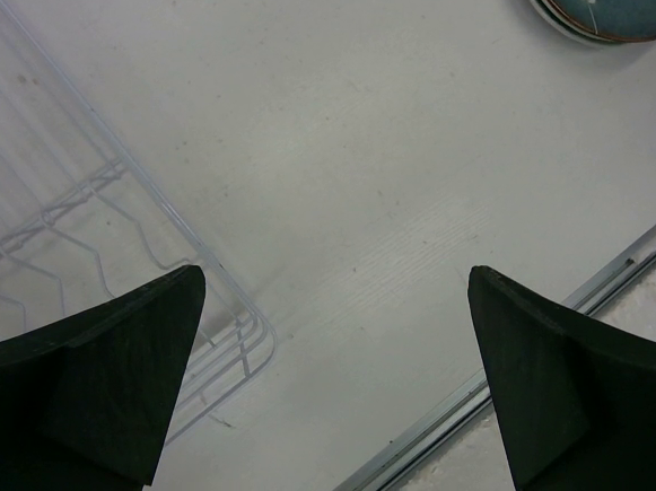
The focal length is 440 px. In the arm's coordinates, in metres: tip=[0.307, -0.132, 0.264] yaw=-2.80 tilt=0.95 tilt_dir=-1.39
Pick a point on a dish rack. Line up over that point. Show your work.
Dish rack: pixel (84, 228)
Going straight down, the gripper lands at: (285, 256)
Gap right in the image ≈ -0.171 m
Gap up in the image ≈ 0.025 m
Image right, in the arm's axes = (cos(yaw), sin(yaw)) = (cos(-2.80), sin(-2.80)) = (-0.942, -0.335)
Image up, in the arm's axes = (-sin(yaw), cos(yaw)) = (0.335, -0.942)
Move = gap right × image right + gap up × image up = -0.171 × (-0.942, -0.335) + 0.025 × (0.335, -0.942) = (0.169, 0.034) m
Target = tip + move = (0.307, -0.132) + (0.169, 0.034) = (0.476, -0.098) m
Length of the move = √(0.169² + 0.034²) = 0.172 m
Lined up before the move (within 0.02 m)? 0.172 ≥ 0.02, so no
